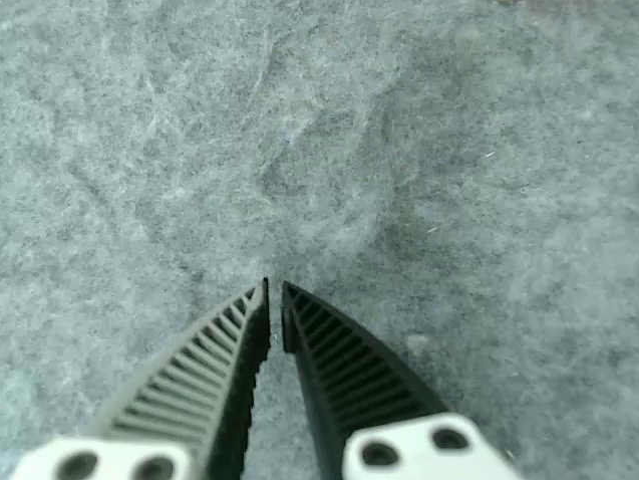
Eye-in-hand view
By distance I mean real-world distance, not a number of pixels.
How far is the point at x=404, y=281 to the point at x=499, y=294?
0.029 meters
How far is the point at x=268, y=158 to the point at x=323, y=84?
0.032 meters
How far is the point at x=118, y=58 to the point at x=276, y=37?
0.057 meters
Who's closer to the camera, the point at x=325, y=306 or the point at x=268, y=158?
the point at x=325, y=306
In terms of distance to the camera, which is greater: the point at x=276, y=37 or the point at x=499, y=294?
the point at x=276, y=37
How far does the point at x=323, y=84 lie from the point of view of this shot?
0.157 meters
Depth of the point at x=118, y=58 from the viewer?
0.164 meters
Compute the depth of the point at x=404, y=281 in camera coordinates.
0.141 meters
